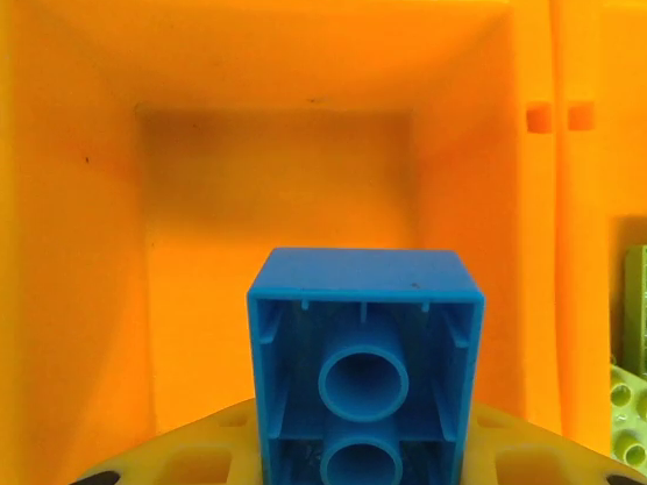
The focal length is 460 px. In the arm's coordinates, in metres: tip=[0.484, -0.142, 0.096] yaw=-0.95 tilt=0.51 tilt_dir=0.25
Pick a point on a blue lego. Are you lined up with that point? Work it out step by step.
Blue lego: pixel (363, 371)
Going straight down, the gripper lands at: (361, 425)
Gap right in the image ≈ -0.005 m
Gap up in the image ≈ 0.016 m
Image right, in the arm's axes = (cos(yaw), sin(yaw)) = (cos(-0.95), sin(-0.95)) = (0.582, -0.813)
Image up, in the arm's axes = (-sin(yaw), cos(yaw)) = (0.813, 0.582)
Move = gap right × image right + gap up × image up = -0.005 × (0.582, -0.813) + 0.016 × (0.813, 0.582) = (0.010, 0.013) m
Target = tip + move = (0.484, -0.142) + (0.010, 0.013) = (0.494, -0.129) m
Length of the move = √(0.010² + 0.013²) = 0.016 m
Lined up (within 0.02 m)? 0.016 < 0.02, so yes
